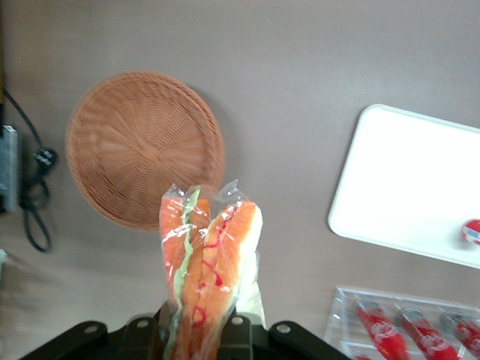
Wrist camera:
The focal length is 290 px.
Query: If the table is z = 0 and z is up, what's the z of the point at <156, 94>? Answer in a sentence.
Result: It's 23 millimeters up.
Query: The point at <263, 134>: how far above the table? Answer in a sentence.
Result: Its height is 0 millimeters.
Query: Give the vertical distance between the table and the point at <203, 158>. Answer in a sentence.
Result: Its height is 18 millimeters.
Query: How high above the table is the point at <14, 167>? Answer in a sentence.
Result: It's 79 millimeters up.
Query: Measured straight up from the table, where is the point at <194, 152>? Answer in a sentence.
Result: Its height is 16 millimeters.
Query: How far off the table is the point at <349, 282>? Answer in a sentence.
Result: Its height is 0 millimeters.
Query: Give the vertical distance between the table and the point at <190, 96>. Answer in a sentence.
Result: Its height is 49 millimeters.
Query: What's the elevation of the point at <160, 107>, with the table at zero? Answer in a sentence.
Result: Its height is 15 millimeters.
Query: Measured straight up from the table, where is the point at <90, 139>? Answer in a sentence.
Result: It's 23 millimeters up.
